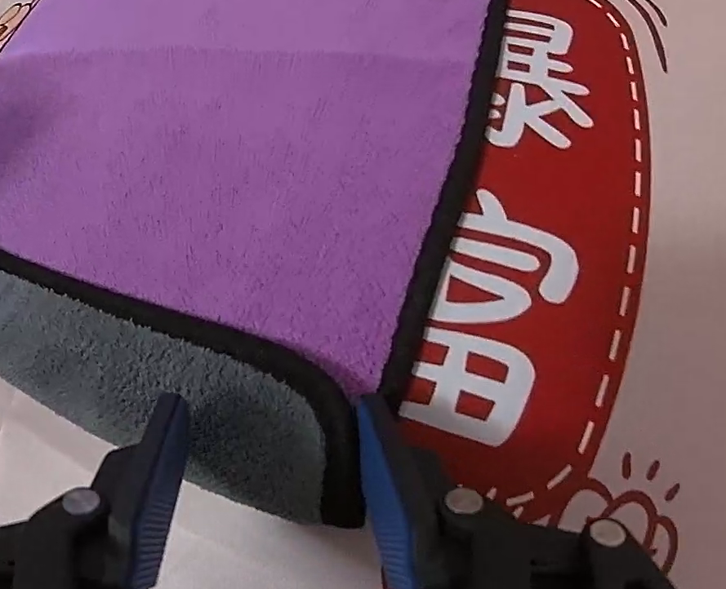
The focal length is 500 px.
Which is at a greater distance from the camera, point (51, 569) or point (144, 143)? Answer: point (144, 143)
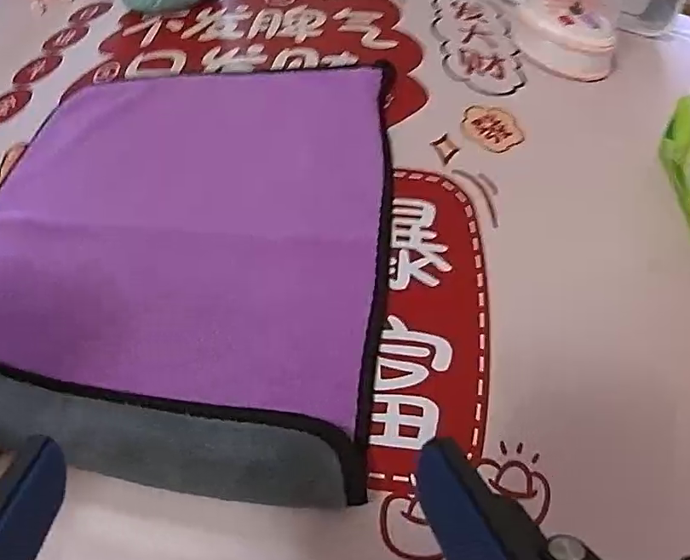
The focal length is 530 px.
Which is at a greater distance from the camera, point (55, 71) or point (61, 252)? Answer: point (55, 71)
